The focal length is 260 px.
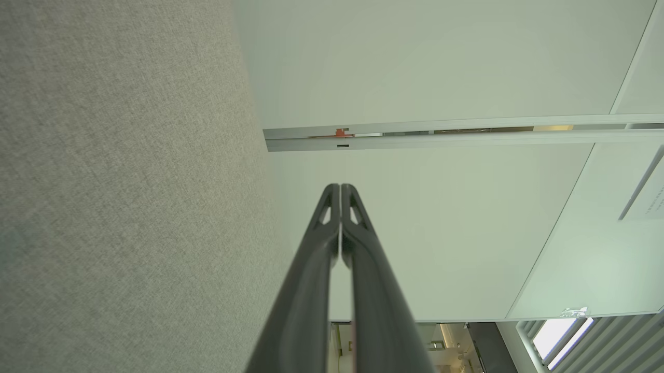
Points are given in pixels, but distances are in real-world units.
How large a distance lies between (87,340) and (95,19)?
0.185m

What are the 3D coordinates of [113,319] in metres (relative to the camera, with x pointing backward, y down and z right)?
(-0.146, 0.089, -0.135)

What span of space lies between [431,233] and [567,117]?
1.755 feet

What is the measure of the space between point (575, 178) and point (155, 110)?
107.2 centimetres

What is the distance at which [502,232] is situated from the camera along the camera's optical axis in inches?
35.74

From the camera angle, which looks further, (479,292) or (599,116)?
(479,292)

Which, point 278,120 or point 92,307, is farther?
point 278,120

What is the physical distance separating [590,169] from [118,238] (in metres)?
1.126

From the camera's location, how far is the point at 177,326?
0.646 ft

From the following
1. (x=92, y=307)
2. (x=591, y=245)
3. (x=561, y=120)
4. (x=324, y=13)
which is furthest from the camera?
(x=591, y=245)

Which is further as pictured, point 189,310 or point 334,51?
point 334,51

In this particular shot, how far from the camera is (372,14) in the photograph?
57.5 cm

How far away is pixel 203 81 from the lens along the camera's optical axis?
0.803 ft

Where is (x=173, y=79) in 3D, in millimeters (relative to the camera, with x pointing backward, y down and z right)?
(-203, -80, -131)

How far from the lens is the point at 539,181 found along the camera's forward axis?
30.79 inches

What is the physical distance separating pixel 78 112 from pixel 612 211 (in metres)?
1.356

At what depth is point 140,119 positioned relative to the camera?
0.170 meters

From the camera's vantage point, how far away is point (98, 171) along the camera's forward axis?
0.141 m

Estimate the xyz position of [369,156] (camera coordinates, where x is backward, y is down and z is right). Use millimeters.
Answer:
(-771, -61, 112)

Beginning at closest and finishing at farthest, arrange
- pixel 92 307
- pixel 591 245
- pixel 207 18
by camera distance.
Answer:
1. pixel 92 307
2. pixel 207 18
3. pixel 591 245

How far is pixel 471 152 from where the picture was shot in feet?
2.450

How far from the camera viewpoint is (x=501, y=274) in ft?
3.387

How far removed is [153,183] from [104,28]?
10.2 cm
